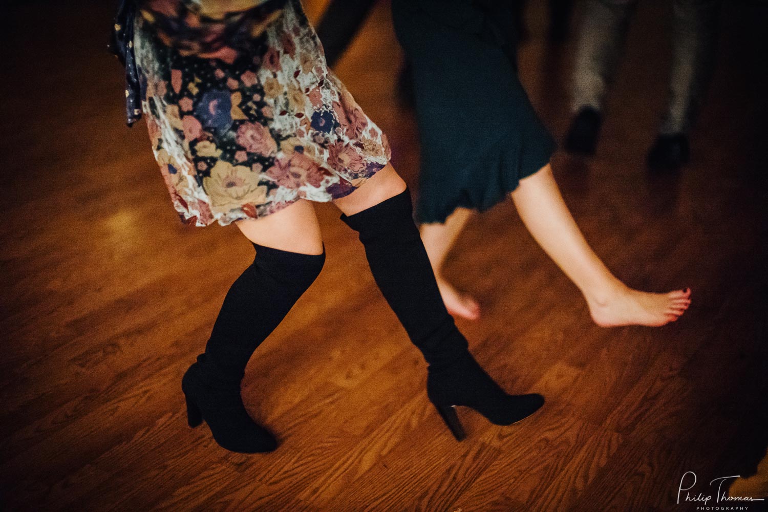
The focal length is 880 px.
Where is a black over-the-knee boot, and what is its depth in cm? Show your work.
Position in the image: (429, 316)
Edge pixels: (369, 208), (494, 422)
Apparent span = √((494 - 369)² + (422 - 208)²) = 248 px
Actual span ≈ 53.0 cm
Depth = focal length · actual span / apparent span = 880 · 53.0 / 248 = 188.1 cm
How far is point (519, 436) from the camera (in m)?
1.999
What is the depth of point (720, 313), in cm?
237.6
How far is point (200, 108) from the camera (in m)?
1.577
